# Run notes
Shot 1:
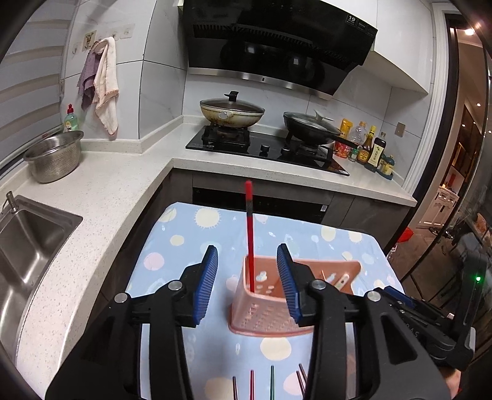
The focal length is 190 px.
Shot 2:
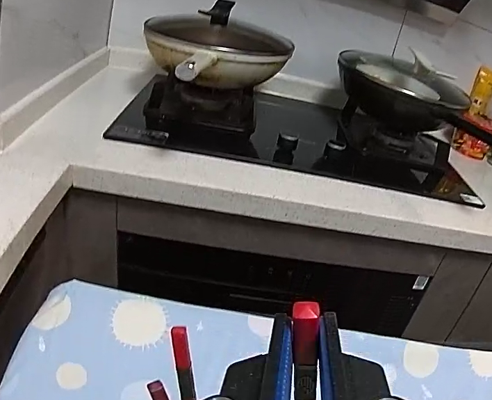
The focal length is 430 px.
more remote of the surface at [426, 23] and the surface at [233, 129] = The surface at [426, 23]
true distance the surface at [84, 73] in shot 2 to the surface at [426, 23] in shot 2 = 91.8 centimeters
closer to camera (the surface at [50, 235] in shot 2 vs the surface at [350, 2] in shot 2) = The surface at [50, 235] in shot 2
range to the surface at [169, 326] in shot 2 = 45.6 centimeters
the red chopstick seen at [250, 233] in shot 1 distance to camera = 21.9 centimeters
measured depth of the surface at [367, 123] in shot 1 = 112.0 centimeters
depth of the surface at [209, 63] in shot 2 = 74.7 centimeters
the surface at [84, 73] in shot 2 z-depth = 94.7 centimeters
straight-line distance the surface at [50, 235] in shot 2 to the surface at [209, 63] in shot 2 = 40.2 centimeters
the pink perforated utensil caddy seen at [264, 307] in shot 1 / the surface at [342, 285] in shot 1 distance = 15.4 centimeters
